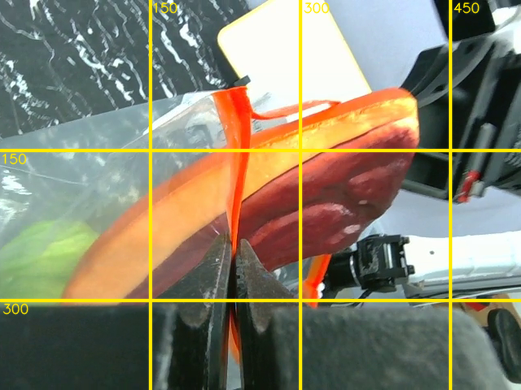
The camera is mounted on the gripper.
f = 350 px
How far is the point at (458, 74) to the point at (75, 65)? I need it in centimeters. 38.9 cm
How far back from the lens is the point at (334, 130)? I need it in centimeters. 16.7 cm
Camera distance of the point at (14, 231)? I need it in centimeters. 30.6 cm
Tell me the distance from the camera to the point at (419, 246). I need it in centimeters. 54.2 cm
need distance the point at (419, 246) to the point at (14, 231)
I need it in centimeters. 52.1 cm
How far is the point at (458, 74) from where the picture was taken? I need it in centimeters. 21.7 cm
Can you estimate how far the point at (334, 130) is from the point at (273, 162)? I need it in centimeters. 3.2 cm
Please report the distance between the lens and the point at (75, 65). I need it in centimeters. 39.8 cm
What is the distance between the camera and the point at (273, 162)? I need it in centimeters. 16.4 cm
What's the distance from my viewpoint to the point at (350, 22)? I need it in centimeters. 70.3 cm
